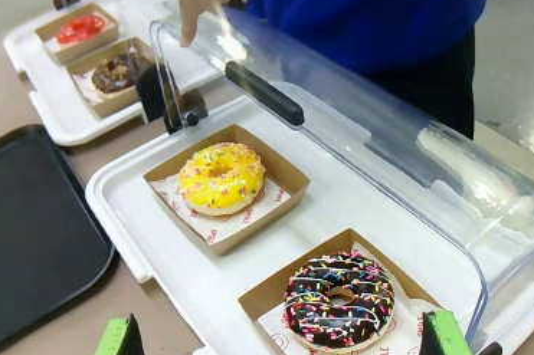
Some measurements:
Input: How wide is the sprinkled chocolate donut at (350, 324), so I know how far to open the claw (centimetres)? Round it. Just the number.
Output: 9
